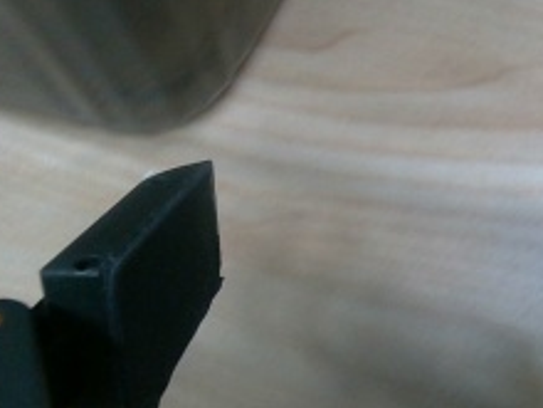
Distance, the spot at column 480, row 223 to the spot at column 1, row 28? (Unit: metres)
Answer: Roughly 0.122 metres in a straight line.
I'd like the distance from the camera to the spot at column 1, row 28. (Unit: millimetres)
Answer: About 131 millimetres.
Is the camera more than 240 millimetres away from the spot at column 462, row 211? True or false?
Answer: false
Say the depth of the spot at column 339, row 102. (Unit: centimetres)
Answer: The camera is 15.5 centimetres from the spot at column 339, row 102.
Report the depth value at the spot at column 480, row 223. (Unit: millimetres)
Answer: The camera is 131 millimetres from the spot at column 480, row 223.
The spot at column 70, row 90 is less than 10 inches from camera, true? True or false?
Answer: true
